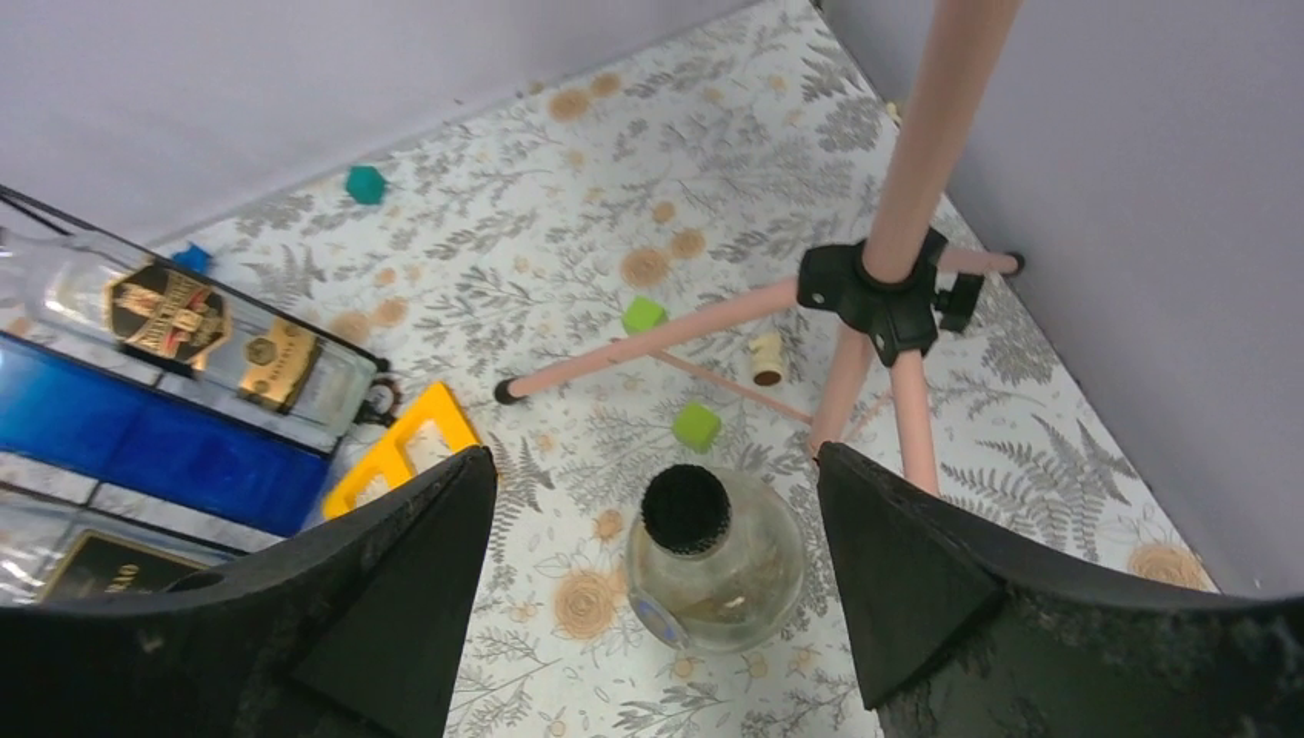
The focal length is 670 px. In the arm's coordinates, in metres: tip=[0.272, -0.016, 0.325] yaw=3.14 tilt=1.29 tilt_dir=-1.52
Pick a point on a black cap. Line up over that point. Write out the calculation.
Black cap: pixel (686, 498)
Spot straight below the gripper: (692, 519)
Offset right in the picture ~ -0.002 m
Offset up in the picture ~ 0.007 m
Picture right, in the arm's axes = (cos(yaw), sin(yaw)) = (cos(3.14), sin(3.14)) = (-1.000, 0.002)
Picture up, in the arm's axes = (-sin(yaw), cos(yaw)) = (-0.002, -1.000)
Move = offset right * picture right + offset up * picture up = -0.002 * (-1.000, 0.002) + 0.007 * (-0.002, -1.000) = (0.002, -0.007) m
New position = tip + move = (0.272, -0.016) + (0.002, -0.007) = (0.274, -0.023) m
Length of the move = sqrt(0.002**2 + (-0.007)**2) = 0.007 m
Lined up before moving (within 0.02 m)? 0.007 < 0.02, so yes
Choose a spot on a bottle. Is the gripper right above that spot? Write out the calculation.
Bottle: pixel (106, 292)
Spot straight below the gripper: (692, 519)
Offset right in the picture ~ -0.376 m
Offset up in the picture ~ 0.171 m
Picture right, in the arm's axes = (cos(yaw), sin(yaw)) = (cos(3.14), sin(3.14)) = (-1.000, 0.002)
Picture up, in the arm's axes = (-sin(yaw), cos(yaw)) = (-0.002, -1.000)
Move = offset right * picture right + offset up * picture up = -0.376 * (-1.000, 0.002) + 0.171 * (-0.002, -1.000) = (0.376, -0.172) m
New position = tip + move = (0.272, -0.016) + (0.376, -0.172) = (0.648, -0.188) m
Length of the move = sqrt(0.376**2 + (-0.172)**2) = 0.413 m
Lined up (within 0.02 m)? 0.413 >= 0.02, so no
